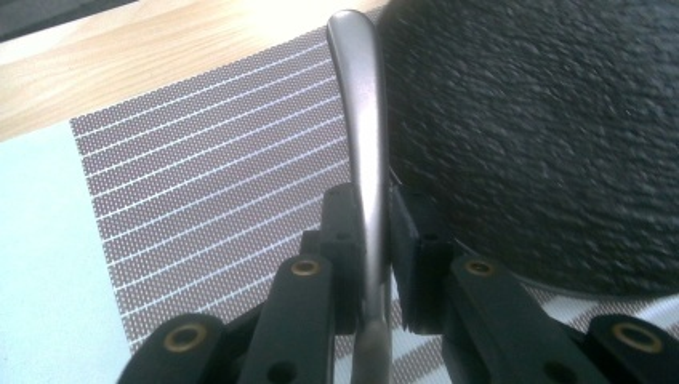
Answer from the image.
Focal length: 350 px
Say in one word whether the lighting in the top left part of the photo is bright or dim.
Bright
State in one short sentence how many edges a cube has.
A cube has twelve edges.
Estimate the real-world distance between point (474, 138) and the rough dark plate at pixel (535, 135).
About 33 millimeters.
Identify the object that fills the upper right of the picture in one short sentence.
It is a black plate with a rough, ridged surface.
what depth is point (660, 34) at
About 195 millimeters.
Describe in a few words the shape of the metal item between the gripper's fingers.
Long and slender, rounded end
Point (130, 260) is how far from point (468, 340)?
About 160 millimeters.
